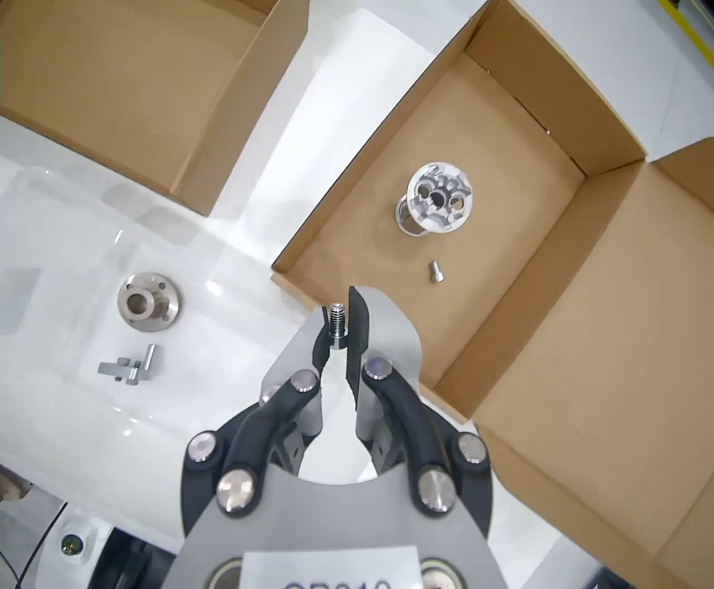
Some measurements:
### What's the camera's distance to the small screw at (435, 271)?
About 11.1 in from the camera.

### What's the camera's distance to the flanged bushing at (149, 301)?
About 9.5 in from the camera.

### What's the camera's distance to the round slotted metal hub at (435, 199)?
About 8.8 in from the camera.

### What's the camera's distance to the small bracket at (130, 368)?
About 9.5 in from the camera.

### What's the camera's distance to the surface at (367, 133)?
About 10.6 in from the camera.

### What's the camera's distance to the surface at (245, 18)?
About 9.5 in from the camera.

